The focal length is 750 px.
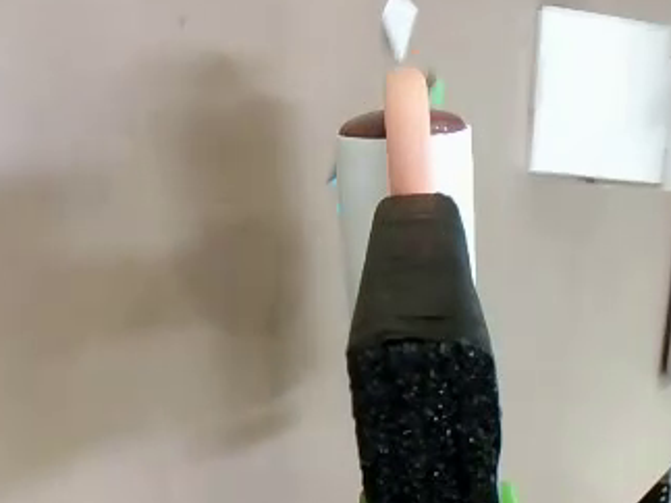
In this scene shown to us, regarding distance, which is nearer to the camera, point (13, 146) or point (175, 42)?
point (13, 146)

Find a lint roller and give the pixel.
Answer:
[404,190]

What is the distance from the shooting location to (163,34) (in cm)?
22.6

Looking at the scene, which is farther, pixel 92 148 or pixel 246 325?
pixel 246 325

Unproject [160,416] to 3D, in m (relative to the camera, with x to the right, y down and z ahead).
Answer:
(-0.059, 0.053, 0.240)

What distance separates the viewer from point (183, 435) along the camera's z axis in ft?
0.813

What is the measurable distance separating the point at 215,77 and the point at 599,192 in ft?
1.274

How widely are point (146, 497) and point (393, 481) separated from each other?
0.161m

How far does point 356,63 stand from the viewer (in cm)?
30.3

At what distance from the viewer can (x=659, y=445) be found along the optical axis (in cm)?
86.0

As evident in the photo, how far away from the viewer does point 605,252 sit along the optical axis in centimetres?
57.8

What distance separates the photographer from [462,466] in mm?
99

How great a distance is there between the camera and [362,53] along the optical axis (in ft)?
1.001

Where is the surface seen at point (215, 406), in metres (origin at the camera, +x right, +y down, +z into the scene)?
(-0.043, 0.054, 0.259)

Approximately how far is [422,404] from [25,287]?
14.0 cm

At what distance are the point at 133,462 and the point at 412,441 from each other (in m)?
0.158

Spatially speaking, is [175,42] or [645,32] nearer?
[175,42]

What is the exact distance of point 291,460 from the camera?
29.4cm
